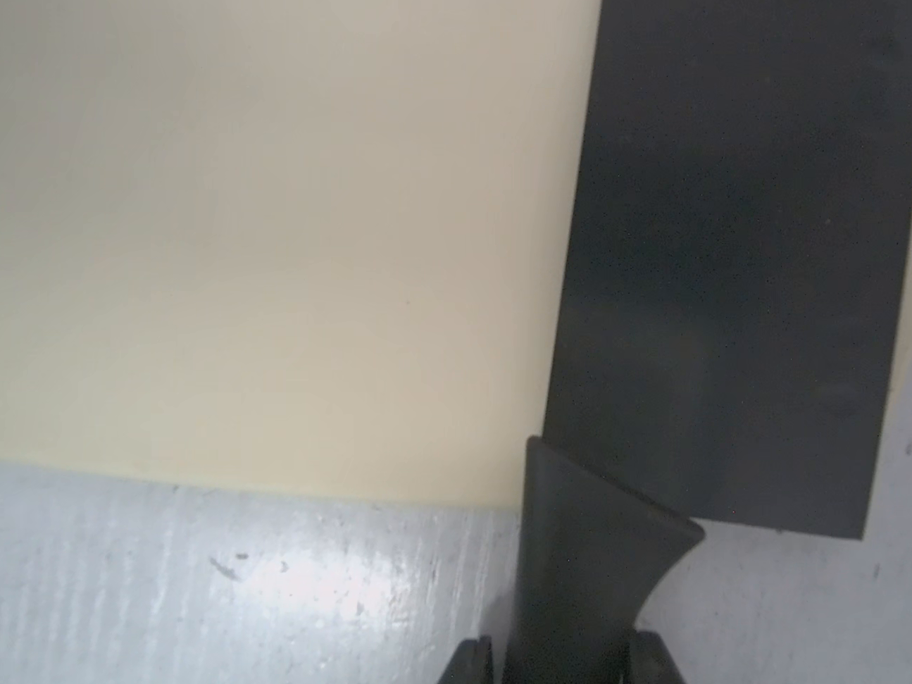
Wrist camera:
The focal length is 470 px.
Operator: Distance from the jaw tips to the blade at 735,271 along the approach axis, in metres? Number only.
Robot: 0.032
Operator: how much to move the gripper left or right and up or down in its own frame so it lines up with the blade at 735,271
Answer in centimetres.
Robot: 4.1 right / 6.2 up
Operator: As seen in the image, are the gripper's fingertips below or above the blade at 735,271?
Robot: below
